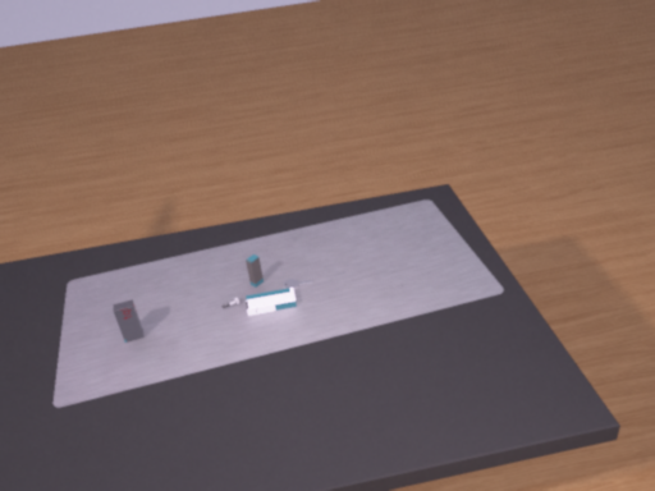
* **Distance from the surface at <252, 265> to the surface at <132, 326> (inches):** 7.8 inches
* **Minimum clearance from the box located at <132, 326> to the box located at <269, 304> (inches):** 6.1 inches
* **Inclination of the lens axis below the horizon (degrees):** 35°
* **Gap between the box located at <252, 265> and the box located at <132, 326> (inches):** 6.9 inches
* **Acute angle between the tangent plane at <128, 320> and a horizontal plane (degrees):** 90°
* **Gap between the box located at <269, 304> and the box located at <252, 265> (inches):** 1.2 inches
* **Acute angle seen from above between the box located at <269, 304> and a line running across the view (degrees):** 9°
